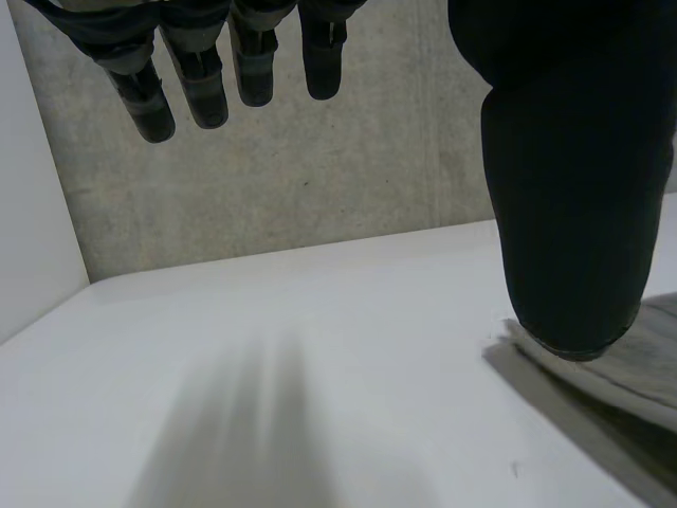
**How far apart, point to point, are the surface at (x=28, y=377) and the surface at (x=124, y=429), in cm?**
16 cm.

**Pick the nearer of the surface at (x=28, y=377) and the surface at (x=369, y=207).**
The surface at (x=28, y=377).

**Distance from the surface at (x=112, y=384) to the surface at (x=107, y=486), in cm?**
12 cm.

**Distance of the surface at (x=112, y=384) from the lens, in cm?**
31 cm.

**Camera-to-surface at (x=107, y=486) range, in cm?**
21 cm.

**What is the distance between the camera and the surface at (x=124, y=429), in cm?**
25 cm.

